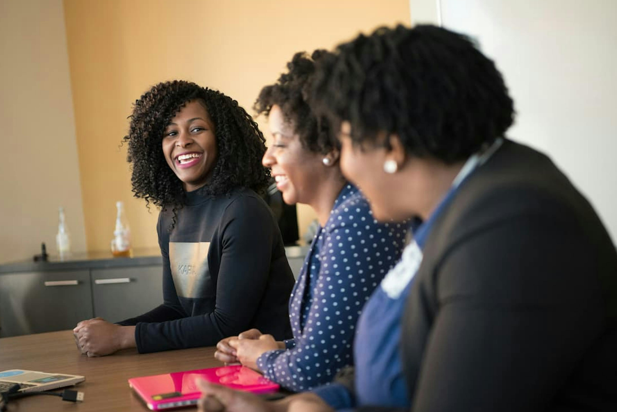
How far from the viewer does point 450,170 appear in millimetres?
955

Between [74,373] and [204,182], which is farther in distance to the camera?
[204,182]

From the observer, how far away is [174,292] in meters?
2.34

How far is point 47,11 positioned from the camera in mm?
4532

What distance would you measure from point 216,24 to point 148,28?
0.45 meters

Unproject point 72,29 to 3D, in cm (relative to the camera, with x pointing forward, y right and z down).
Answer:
(462, -149, -112)

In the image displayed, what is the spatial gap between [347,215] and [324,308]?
0.58 feet

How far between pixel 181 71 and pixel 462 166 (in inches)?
148

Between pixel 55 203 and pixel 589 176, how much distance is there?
3.12 metres

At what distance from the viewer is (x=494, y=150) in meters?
0.94

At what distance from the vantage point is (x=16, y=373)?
1.68 meters

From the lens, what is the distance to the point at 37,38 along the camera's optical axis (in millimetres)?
4465

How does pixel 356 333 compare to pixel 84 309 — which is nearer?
pixel 356 333

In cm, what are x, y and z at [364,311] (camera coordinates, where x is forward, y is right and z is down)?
(103, 8, 15)

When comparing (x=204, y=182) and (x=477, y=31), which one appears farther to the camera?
(x=477, y=31)

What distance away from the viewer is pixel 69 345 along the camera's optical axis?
2081 mm

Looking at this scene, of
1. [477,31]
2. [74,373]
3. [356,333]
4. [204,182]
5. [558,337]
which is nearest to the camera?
[558,337]

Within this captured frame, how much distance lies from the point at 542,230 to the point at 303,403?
18.4 inches

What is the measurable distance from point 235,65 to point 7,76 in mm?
1329

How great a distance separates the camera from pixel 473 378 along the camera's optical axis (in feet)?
2.61

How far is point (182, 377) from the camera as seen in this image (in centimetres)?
148

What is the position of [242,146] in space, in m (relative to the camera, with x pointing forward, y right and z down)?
(2.31, -0.21, -0.19)

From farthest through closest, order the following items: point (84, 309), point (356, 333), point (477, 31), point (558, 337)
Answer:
1. point (84, 309)
2. point (477, 31)
3. point (356, 333)
4. point (558, 337)
